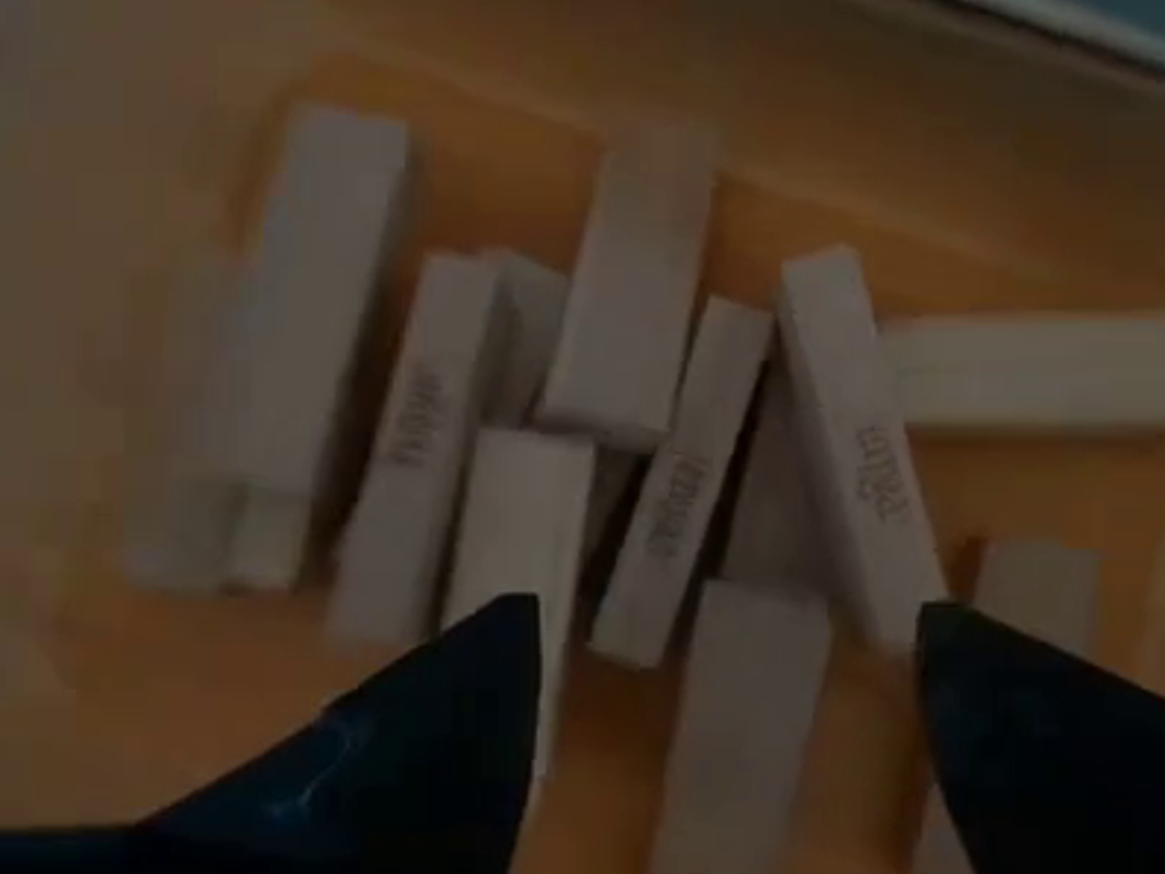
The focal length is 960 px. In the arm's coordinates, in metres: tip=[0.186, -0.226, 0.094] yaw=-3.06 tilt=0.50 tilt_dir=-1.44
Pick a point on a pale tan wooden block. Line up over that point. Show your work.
Pale tan wooden block: pixel (611, 391)
Spot straight below the gripper: (714, 625)
Gap right in the image ≈ -0.019 m
Gap up in the image ≈ 0.045 m
Image right, in the arm's axes = (cos(yaw), sin(yaw)) = (cos(-3.06), sin(-3.06)) = (-0.997, -0.082)
Image up, in the arm's axes = (-sin(yaw), cos(yaw)) = (0.082, -0.997)
Move = gap right × image right + gap up × image up = -0.019 × (-0.997, -0.082) + 0.045 × (0.082, -0.997) = (0.023, -0.043) m
Target = tip + move = (0.186, -0.226) + (0.023, -0.043) = (0.209, -0.269) m
Length of the move = √(0.023² + (-0.043)²) = 0.049 m
Lined up before the move (within 0.02 m)? 0.049 ≥ 0.02, so no
